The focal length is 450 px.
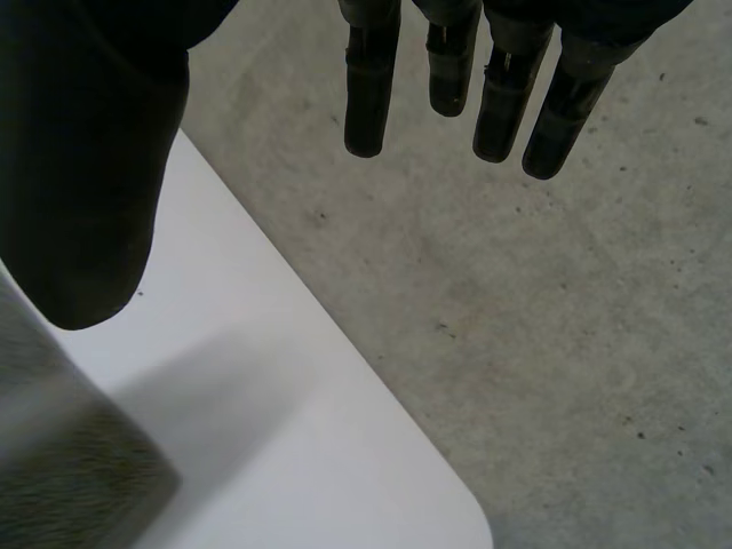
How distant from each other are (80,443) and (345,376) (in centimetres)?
30.4

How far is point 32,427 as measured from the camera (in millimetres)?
245

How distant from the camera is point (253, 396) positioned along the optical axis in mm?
386

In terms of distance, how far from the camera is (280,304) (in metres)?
0.52

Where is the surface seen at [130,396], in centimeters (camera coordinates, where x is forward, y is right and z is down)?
(30.0, -15.5, 8.4)

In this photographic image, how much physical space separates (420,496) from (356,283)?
0.26 metres

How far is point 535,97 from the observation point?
47.5 cm

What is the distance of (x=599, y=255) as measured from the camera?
48.6 centimetres

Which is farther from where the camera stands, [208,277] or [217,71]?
[217,71]

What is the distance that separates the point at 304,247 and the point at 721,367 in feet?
1.60

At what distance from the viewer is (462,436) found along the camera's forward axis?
0.57 m

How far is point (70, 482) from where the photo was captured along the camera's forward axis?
24.2cm

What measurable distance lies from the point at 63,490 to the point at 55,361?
3.06 inches

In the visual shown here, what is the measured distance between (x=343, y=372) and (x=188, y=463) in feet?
0.81

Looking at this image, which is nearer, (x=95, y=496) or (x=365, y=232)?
(x=95, y=496)

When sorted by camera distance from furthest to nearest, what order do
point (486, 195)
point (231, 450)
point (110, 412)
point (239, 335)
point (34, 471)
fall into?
point (486, 195)
point (239, 335)
point (231, 450)
point (110, 412)
point (34, 471)

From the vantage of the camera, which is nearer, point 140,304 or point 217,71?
point 140,304

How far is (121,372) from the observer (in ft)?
1.00

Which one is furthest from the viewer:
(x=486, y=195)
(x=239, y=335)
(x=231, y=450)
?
(x=486, y=195)

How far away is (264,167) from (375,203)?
0.15m

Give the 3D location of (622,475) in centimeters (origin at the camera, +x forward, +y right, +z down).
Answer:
(52.2, 30.5, 23.9)

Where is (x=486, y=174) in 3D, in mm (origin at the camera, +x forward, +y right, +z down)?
(505, 140, -108)

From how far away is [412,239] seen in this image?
21.41 inches
